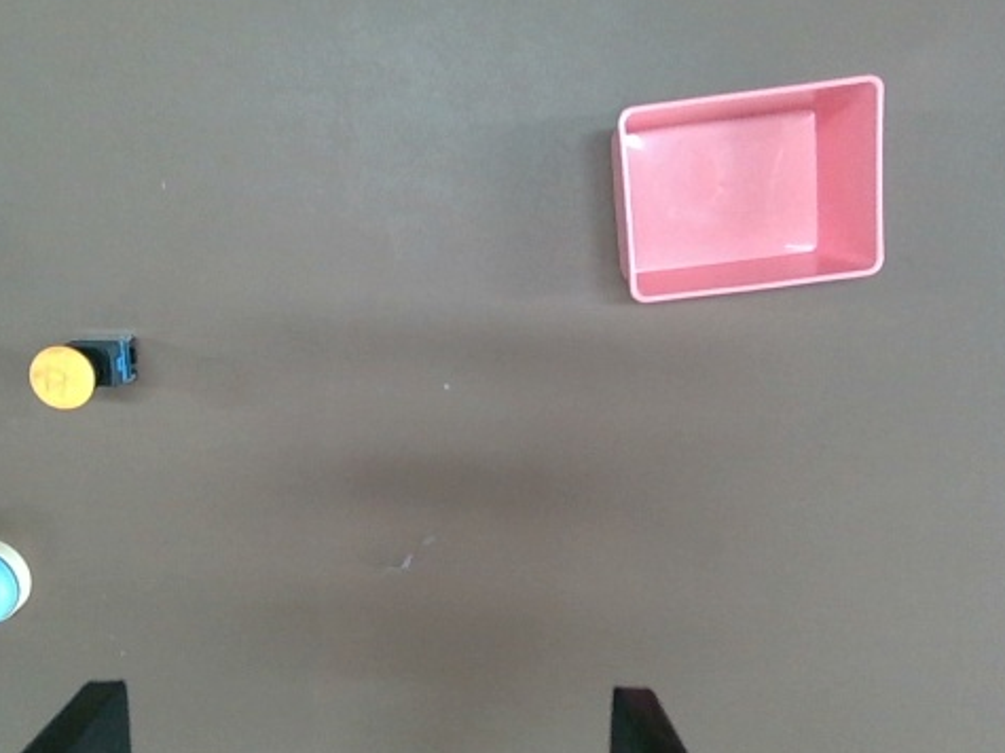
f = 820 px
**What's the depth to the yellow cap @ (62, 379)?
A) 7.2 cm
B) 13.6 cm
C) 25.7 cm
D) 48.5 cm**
D

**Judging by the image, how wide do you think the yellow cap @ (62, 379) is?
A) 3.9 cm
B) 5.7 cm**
A

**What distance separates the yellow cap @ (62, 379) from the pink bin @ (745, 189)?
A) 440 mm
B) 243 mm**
A

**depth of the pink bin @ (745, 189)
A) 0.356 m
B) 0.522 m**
B

